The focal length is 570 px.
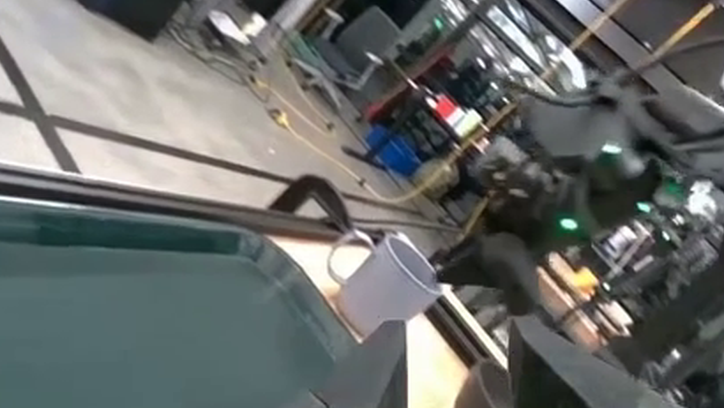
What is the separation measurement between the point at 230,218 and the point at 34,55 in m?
2.50

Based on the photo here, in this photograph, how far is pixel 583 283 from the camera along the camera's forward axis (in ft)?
7.69

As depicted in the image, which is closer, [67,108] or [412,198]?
[67,108]

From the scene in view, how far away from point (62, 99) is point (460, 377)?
2314 mm

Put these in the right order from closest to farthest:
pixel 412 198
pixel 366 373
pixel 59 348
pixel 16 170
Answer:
pixel 366 373
pixel 59 348
pixel 16 170
pixel 412 198

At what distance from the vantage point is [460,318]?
33.07 inches

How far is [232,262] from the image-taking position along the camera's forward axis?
0.53 meters

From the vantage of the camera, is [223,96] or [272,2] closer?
[223,96]

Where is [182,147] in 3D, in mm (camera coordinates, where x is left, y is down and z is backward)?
(884, -275, -2962)

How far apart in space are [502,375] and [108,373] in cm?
42.4

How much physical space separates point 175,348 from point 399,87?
194.72 inches

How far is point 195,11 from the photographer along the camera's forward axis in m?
4.19

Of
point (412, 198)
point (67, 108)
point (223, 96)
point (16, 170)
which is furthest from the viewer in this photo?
point (412, 198)

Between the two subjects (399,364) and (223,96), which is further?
(223,96)

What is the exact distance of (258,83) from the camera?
4.77 metres

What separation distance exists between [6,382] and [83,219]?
0.439ft

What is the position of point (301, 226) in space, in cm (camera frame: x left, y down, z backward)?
(6.9, 2.7, -67.1)

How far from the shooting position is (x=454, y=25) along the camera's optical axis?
4.99 meters

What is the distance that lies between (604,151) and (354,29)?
518.4 cm

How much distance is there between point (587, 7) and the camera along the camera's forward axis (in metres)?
4.48

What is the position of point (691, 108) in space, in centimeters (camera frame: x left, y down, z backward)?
(-26.5, -7.7, -44.3)

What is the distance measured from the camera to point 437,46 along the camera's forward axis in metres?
5.03

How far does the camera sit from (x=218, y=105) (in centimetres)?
378.8
